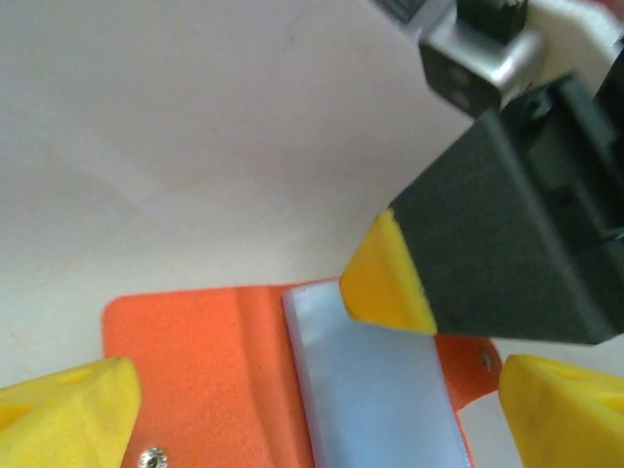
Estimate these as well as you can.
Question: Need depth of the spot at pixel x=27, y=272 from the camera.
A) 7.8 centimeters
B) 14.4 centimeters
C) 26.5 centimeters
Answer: B

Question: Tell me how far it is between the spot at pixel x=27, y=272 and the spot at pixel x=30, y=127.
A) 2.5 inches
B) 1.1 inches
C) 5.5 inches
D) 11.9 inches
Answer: A

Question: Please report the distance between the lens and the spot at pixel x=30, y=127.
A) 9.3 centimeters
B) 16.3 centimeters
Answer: B

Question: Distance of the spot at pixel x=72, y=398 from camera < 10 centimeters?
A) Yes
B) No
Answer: A

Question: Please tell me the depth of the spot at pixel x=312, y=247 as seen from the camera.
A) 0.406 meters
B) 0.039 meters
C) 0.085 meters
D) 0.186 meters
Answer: D

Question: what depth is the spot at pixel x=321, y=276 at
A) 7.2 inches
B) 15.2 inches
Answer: A

